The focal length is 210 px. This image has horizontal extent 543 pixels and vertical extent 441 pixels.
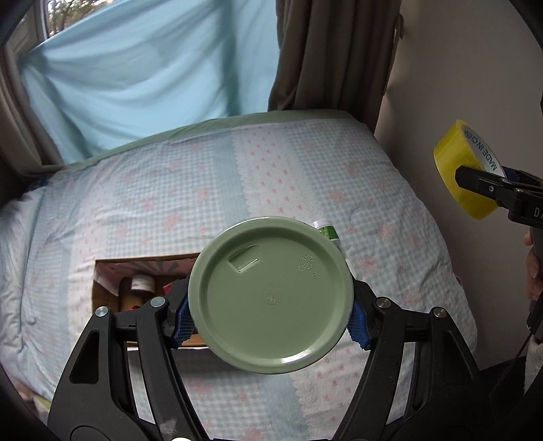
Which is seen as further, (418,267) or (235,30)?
(235,30)

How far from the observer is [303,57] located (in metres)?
0.59

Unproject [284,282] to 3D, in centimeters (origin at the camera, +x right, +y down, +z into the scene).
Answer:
(0.5, 2.9, 8.0)

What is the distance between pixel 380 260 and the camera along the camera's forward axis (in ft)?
1.46

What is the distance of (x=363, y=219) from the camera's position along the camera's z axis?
0.50 m

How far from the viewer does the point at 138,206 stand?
52.0cm

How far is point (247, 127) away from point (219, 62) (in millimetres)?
359

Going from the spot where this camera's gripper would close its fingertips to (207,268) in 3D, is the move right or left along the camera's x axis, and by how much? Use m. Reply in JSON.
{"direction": "left", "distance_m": 0.026}

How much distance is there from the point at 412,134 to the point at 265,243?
851 millimetres

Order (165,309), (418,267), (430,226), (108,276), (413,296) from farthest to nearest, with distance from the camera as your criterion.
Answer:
1. (430,226)
2. (418,267)
3. (413,296)
4. (108,276)
5. (165,309)

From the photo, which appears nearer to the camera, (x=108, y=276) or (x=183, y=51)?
(x=108, y=276)

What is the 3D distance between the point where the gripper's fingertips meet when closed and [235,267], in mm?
51

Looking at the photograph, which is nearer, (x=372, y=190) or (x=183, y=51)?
(x=372, y=190)

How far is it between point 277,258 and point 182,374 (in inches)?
16.97

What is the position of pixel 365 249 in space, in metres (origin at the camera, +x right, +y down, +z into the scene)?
(0.225, 0.100, 0.462)

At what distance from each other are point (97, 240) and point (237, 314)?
626mm

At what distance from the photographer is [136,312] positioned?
63mm

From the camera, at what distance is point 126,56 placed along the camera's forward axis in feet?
1.73

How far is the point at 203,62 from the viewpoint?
0.69 m

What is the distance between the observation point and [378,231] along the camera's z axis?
484 mm

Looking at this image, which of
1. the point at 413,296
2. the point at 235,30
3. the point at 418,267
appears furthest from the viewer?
the point at 235,30

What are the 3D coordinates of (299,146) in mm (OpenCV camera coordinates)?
(89, -198, 645)

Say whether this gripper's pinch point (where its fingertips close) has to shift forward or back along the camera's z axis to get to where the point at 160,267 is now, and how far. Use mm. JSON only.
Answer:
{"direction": "forward", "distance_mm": 249}

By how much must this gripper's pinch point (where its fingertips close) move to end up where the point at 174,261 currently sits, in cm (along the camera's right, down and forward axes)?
(-18.1, 6.5, 22.7)

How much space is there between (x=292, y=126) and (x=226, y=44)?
0.46m

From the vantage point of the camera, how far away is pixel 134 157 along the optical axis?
24.60 inches

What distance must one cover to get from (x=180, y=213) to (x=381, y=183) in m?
0.58
